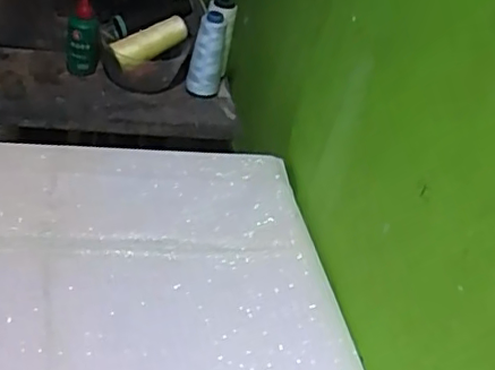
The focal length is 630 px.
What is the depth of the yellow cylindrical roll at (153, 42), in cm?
87.8
